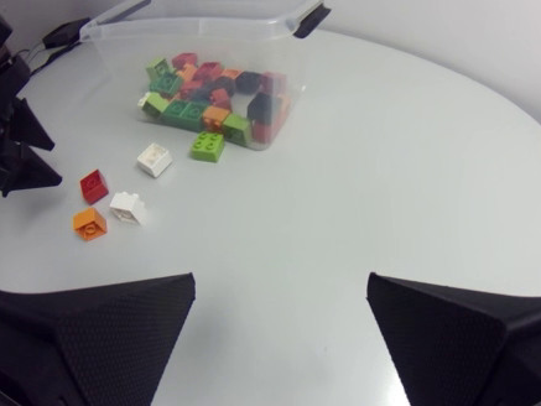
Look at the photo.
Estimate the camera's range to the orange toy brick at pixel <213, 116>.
Approximately 321 mm.
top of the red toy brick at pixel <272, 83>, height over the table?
Approximately 117 mm.
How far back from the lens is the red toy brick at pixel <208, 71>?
Approximately 256 mm.
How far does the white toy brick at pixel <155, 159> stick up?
Approximately 22 mm.
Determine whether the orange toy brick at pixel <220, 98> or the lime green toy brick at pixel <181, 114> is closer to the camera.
The orange toy brick.
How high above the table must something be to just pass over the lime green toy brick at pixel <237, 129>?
Approximately 47 mm.
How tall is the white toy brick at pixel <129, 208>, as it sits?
Approximately 30 mm.
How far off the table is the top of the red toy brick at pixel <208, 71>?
Approximately 121 mm.
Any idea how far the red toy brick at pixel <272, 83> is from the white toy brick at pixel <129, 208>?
Approximately 196 mm.
